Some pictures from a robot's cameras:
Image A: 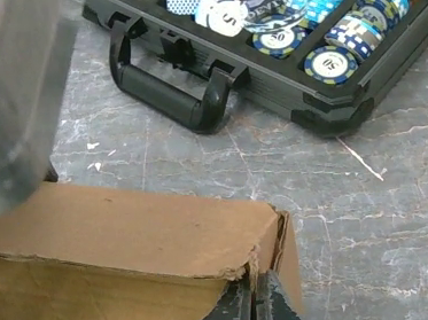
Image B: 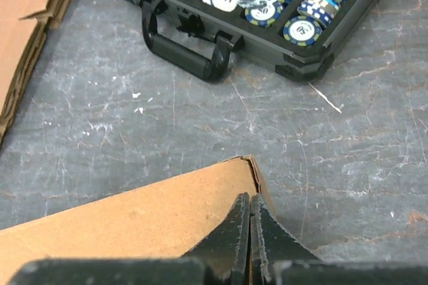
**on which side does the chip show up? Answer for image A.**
right

